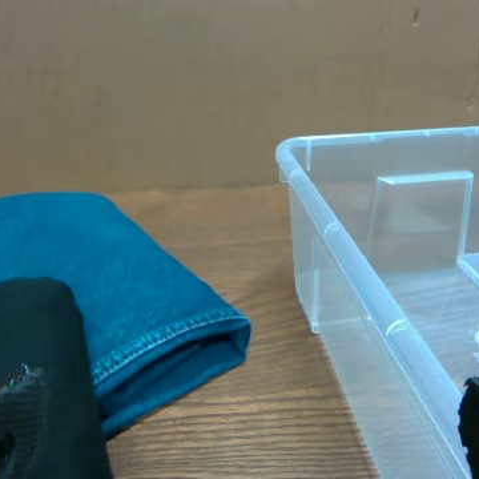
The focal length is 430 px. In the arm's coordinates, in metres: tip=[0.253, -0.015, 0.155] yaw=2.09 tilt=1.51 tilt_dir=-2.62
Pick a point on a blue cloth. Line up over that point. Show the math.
Blue cloth: at (165, 331)
Spot straight below the gripper: below the image
Offset right in the image ~ -0.057 m
Offset up in the image ~ 0.148 m
Image right, in the arm's axes = (cos(yaw), sin(yaw)) = (cos(2.09), sin(2.09)) = (-0.496, 0.868)
Image up, in the arm's axes = (-sin(yaw), cos(yaw)) = (-0.868, -0.496)
Move = offset right * image right + offset up * image up = -0.057 * (-0.496, 0.868) + 0.148 * (-0.868, -0.496) = (-0.100, -0.123) m
Target = tip + move = (0.253, -0.015) + (-0.100, -0.123) = (0.153, -0.138) m
Distance to move = sqrt((-0.100)**2 + (-0.123)**2) = 0.159 m
Lined up to begin with (within 0.02 m)? 0.159 >= 0.02, so no
